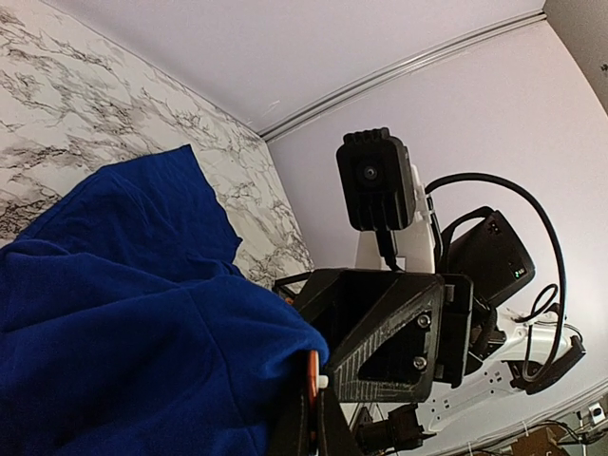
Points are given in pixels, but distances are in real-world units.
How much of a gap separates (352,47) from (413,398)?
72.8 cm

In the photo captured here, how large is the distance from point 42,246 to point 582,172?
1.018 meters

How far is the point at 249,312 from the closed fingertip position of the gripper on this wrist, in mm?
36

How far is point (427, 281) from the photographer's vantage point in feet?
0.481

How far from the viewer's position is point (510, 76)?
687 mm

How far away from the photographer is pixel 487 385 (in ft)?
1.404

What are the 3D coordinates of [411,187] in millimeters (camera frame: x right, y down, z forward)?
(56, -26, 170)

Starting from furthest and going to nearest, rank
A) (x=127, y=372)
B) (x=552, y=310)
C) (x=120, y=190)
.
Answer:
1. (x=552, y=310)
2. (x=120, y=190)
3. (x=127, y=372)

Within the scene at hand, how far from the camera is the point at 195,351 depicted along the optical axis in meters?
0.099

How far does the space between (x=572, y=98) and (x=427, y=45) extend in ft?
1.443

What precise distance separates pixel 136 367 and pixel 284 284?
1.413 feet

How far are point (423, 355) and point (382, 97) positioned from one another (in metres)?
0.798

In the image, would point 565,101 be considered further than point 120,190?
Yes

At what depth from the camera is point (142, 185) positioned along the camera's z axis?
319 millimetres

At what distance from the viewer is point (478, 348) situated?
23.6cm

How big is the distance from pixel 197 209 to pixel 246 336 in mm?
347

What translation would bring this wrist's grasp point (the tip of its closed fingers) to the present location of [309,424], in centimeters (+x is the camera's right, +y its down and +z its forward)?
(-0.1, -0.4, -2.0)

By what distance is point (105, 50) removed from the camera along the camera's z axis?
1.088 feet

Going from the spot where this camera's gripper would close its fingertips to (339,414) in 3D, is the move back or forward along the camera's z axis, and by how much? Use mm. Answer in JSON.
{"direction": "back", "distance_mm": 19}

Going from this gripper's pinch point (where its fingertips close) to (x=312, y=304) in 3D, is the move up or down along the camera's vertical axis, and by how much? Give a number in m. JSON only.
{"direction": "up", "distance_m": 0.020}

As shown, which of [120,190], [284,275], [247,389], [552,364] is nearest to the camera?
[247,389]

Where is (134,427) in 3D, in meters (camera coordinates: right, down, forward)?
(-0.060, 0.066, 0.084)

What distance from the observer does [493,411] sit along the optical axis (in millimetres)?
661

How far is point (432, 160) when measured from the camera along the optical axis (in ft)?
2.469

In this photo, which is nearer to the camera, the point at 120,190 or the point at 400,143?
the point at 400,143

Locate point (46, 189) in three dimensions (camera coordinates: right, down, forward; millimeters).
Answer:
(-222, -38, 204)
